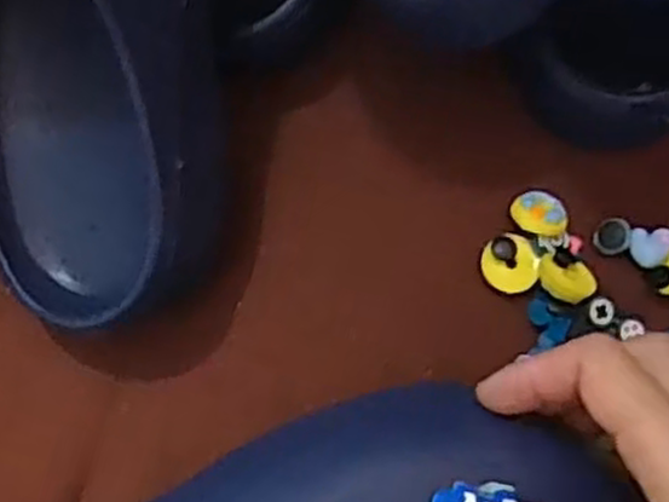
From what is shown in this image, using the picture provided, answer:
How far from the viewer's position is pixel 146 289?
33.2 cm

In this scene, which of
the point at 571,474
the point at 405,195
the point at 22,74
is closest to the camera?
the point at 571,474

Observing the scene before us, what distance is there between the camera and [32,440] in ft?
1.234

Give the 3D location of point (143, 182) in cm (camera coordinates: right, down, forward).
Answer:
(-6.6, -2.4, 32.1)

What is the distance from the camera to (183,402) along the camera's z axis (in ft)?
1.248

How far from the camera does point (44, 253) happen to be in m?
0.361

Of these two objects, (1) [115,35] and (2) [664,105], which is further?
(2) [664,105]

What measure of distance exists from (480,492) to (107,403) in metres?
0.170

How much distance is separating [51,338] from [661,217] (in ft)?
0.854

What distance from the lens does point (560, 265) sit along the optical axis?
0.375 meters

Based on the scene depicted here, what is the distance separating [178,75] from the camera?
322mm

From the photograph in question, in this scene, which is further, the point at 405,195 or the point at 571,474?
the point at 405,195

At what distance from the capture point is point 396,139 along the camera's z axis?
40.5cm

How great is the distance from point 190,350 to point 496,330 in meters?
0.127

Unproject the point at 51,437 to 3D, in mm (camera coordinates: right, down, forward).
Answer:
(-115, 75, 376)

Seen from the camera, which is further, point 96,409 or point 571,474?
point 96,409

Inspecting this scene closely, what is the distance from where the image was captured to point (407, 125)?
1.336 feet

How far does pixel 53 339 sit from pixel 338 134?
0.148m

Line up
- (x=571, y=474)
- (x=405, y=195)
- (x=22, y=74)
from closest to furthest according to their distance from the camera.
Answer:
1. (x=571, y=474)
2. (x=22, y=74)
3. (x=405, y=195)

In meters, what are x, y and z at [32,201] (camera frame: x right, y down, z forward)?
(-0.117, -0.019, 0.360)

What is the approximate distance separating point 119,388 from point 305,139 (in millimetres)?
132

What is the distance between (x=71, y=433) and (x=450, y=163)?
0.194 metres

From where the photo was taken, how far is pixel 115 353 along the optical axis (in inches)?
15.08
